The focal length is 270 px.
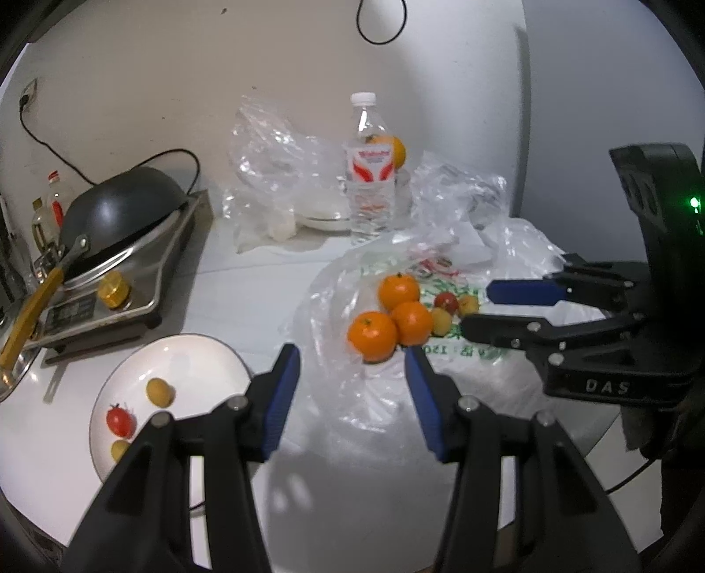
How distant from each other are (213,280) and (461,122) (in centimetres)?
75.3

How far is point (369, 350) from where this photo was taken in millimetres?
217

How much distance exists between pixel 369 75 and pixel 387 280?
22.03 inches

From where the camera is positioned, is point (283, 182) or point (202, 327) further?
point (283, 182)

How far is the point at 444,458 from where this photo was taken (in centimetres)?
6.2

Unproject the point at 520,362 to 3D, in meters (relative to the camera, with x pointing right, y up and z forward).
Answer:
(0.161, -0.073, 0.212)

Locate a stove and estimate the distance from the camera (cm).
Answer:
[150,268], 25.1 cm

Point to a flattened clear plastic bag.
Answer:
(326, 300)

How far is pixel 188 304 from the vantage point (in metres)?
0.320

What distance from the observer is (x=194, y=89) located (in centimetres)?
41.5

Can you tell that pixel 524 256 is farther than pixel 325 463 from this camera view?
Yes

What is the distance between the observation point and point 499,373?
0.207 m

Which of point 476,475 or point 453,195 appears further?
point 453,195

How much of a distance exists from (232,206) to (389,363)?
31.6 centimetres

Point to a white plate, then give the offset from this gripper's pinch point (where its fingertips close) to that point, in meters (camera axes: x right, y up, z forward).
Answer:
[198, 366], offset (-0.142, -0.042, 0.087)

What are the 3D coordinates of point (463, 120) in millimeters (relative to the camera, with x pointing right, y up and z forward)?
(331, 482, 633)

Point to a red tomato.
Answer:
(120, 419)

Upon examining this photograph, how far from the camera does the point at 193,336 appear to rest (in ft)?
0.737

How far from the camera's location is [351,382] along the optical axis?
20.3cm

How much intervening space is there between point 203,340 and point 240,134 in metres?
0.331

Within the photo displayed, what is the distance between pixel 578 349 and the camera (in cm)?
8.0
